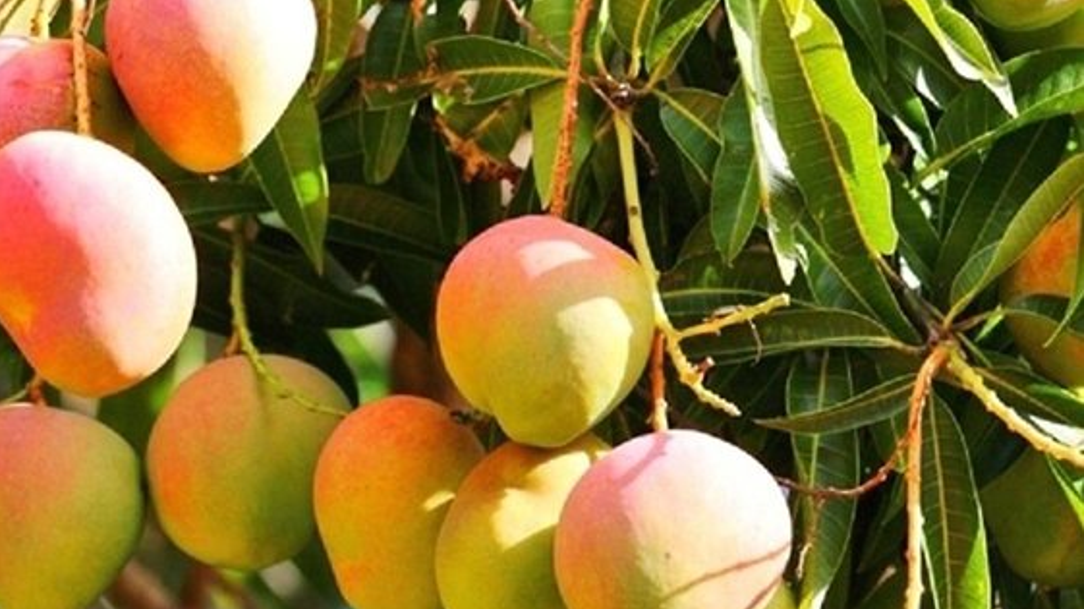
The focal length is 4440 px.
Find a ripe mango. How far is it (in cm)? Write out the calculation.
Position in the image: (78, 260)
Endpoints: (6, 144), (149, 374)
Span in the image = sqrt((149 - 6)^2 + (374 - 144)^2) = 271 px
Real span: about 10.1 cm
Distance from the camera = focal length * real span / span in the image = 4440 * 10.1 / 271 = 165.5 cm
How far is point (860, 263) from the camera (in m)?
1.84
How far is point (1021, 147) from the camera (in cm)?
191.1
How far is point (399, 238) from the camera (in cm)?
212.0
